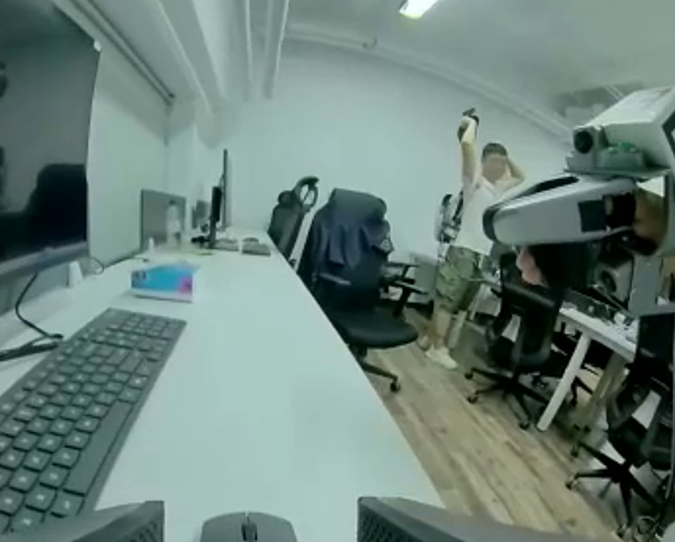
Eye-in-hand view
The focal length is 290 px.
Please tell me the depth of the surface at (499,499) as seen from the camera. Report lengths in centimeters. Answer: ~106.3 cm
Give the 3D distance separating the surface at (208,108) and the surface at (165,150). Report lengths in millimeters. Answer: ~815 mm
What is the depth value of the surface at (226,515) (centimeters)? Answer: ~12.7 cm
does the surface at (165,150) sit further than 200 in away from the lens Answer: no
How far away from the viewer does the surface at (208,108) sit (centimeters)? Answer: ~254.6 cm
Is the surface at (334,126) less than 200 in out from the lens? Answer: yes
